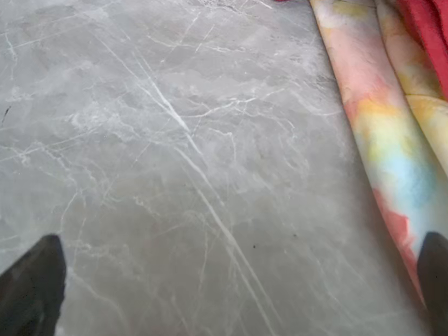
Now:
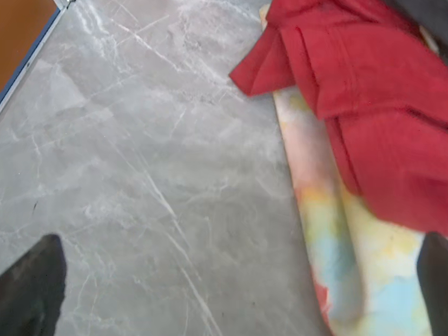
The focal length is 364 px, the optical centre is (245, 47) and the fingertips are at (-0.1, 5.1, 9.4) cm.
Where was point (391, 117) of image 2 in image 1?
out of view
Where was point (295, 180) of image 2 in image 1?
[346, 93]
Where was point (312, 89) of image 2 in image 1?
out of view
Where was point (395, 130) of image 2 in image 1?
out of view
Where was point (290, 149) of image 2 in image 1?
[337, 57]
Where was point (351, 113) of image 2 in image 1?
out of view
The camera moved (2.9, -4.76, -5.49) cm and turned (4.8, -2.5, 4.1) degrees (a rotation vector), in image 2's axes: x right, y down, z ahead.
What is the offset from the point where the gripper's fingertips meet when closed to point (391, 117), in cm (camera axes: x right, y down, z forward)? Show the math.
Same point in image 1: out of view, so can't triangulate
Estimated depth ≈ 18.8 cm
Right of the camera ≈ 7.5 cm
Down from the camera ≈ 3.4 cm
From the fingertips = (right, down, depth) − fingertips = (7.5, 3.4, 18.8) − (-0.1, 5.1, 9.4) = (7.6, -1.7, 9.4) cm
Would closing now pinch that exact spot? no
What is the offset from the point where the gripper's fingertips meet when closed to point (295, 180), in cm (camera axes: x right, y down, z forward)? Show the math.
Same point in image 1: (346, 93)
Lens distortion: small
Without the rotation = (346, 93) rotated by (-4.8, 2.5, -4.1) degrees = (369, 117)
Parallax in x = 369 − 295 = 74 px
Pixels from centre = 369 − 245 = 124 px
Depth = (focal length × move right − pixels from centre × move ahead) / parallax = (364 × 2.9 − 124 × (-5.49)) / 74 = (1055.6 − (-680.76)) / 74 = 1736.36 / 74 = 23.5 cm
Right of the camera ≈ 3.2 cm
Down from the camera ≈ 8.1 cm
From the fingertips = (right, down, depth) − fingertips = (3.2, 8.1, 23.5) − (-0.1, 5.1, 9.4) = (3.3, 3.0, 14.1) cm
Would closing now pinch that exact spot? no
